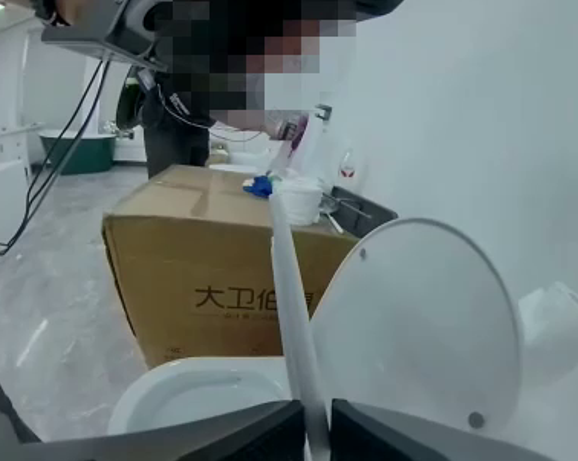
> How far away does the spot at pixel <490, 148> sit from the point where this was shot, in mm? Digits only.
419
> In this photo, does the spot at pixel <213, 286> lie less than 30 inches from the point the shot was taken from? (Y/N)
Y
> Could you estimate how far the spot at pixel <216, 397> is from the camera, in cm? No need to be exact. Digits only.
43
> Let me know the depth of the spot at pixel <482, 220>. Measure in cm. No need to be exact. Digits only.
41
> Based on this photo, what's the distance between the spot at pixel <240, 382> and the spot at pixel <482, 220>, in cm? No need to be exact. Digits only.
66
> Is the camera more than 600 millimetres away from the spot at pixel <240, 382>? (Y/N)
N
